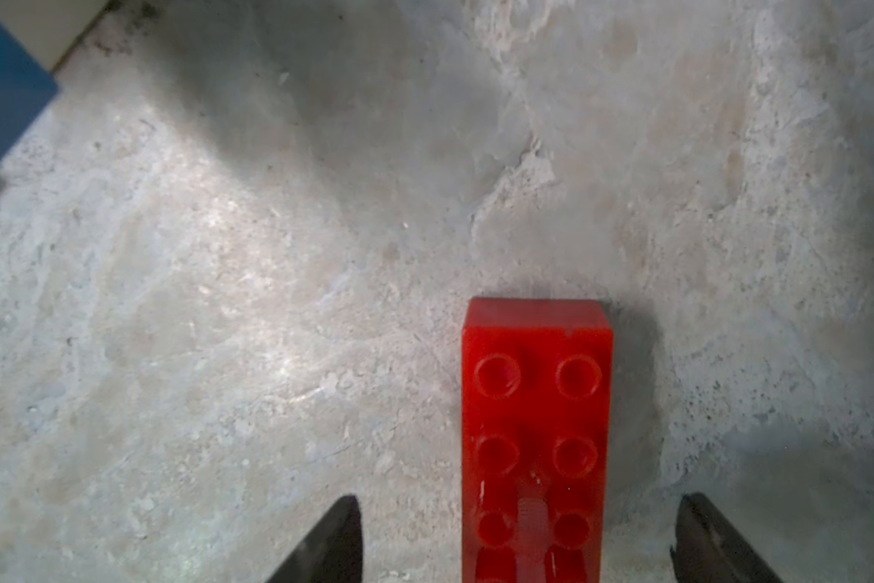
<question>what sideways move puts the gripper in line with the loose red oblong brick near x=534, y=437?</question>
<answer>Right by 5 mm</answer>
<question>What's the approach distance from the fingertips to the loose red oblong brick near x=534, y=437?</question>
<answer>Approximately 13 mm</answer>
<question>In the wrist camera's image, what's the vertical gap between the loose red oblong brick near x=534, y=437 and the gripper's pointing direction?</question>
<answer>Up by 6 mm</answer>
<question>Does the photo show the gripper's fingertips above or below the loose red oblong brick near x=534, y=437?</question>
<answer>Below</answer>
